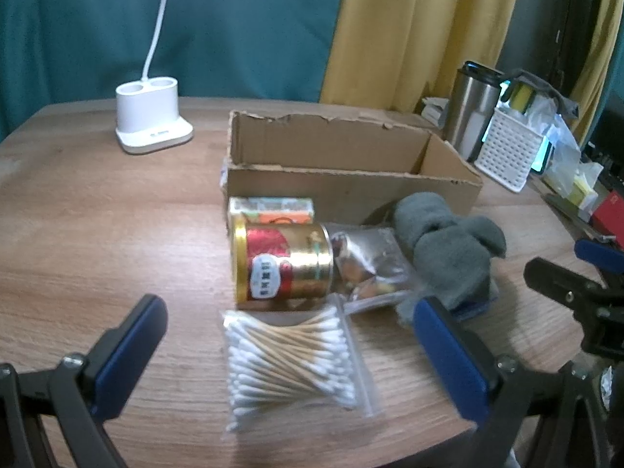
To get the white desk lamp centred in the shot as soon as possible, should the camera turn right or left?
left
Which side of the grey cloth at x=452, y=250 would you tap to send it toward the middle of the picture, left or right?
right
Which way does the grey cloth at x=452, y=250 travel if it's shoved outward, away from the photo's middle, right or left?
right
